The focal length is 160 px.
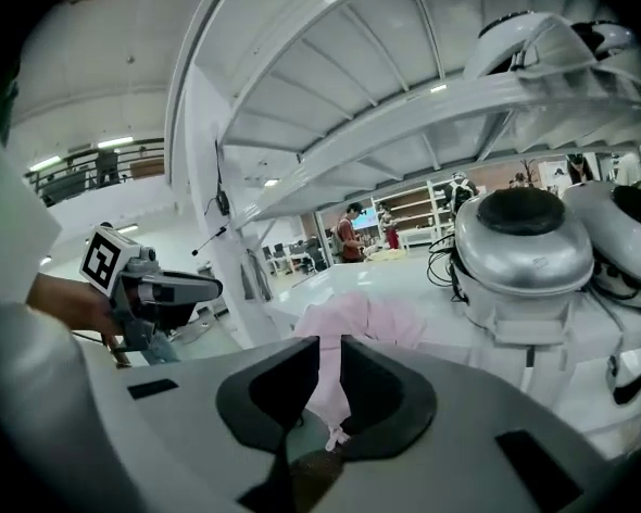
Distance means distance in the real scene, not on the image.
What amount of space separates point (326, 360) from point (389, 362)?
0.862ft

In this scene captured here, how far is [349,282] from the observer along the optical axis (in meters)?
0.74

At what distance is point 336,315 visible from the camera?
0.31 metres

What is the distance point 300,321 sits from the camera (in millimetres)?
361

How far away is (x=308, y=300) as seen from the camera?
2.209 ft

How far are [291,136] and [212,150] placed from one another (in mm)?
432

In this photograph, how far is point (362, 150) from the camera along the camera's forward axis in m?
0.24

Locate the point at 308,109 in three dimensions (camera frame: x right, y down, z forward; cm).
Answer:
(-6.7, -67.9, 60.8)

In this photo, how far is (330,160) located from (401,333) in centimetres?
36.7

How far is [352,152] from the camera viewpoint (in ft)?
0.84

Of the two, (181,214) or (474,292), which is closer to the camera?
(474,292)

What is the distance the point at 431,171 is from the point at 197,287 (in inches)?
34.12

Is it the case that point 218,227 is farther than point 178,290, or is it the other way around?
point 218,227

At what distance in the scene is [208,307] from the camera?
11.205 feet

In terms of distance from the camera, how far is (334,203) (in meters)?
0.98

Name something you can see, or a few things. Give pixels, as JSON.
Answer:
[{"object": "grey-and-white domed machines", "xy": [524, 247]}]

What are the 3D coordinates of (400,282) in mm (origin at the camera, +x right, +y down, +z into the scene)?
(299, 97, 571)

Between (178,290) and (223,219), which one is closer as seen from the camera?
(178,290)
